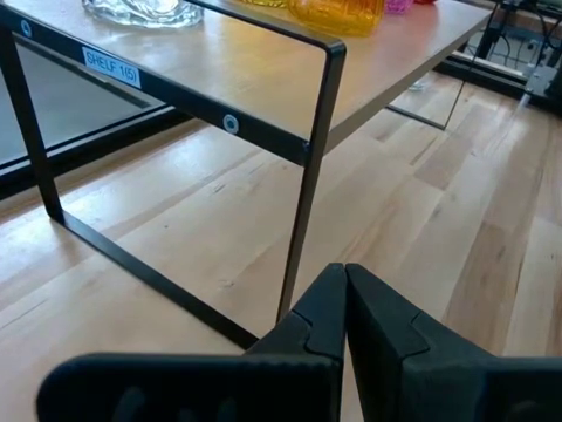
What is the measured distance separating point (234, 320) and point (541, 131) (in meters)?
0.532

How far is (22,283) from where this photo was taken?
250mm

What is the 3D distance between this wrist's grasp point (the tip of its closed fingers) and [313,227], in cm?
20.8

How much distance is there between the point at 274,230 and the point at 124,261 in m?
0.112

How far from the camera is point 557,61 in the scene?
2.025 ft

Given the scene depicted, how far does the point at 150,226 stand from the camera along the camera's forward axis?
0.982 ft

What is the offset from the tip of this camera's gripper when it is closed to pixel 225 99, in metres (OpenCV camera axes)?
(-0.041, -0.063, 0.042)

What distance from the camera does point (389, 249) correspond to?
1.004 feet

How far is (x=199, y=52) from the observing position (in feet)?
0.605

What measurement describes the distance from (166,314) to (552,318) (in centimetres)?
27.5

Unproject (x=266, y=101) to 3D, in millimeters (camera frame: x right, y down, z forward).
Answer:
(-6, -43, 152)

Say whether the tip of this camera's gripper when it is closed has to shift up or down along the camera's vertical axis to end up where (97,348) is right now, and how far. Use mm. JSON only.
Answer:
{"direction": "down", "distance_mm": 57}

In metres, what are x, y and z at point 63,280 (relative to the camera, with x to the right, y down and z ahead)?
(-0.139, 0.045, 0.254)

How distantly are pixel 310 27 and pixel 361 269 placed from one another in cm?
19.6

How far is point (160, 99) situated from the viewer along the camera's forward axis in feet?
0.547

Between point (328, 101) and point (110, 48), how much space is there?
0.364 feet

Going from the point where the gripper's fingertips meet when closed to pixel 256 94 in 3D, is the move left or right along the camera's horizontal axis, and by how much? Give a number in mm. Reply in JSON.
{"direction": "left", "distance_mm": 29}

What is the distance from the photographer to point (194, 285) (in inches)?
10.29

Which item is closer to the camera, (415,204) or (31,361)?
(31,361)

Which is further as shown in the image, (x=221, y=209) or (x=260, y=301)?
(x=221, y=209)

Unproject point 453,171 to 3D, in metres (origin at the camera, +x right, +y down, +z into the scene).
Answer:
(0.194, -0.044, 0.411)

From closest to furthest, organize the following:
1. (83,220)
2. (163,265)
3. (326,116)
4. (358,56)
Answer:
(326,116) < (358,56) < (163,265) < (83,220)

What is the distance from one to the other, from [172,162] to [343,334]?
33.0 centimetres

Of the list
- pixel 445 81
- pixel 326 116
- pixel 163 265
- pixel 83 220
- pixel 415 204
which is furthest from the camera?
pixel 445 81

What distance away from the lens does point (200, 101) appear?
15.6cm

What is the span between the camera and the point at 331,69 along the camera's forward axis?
11.5 centimetres
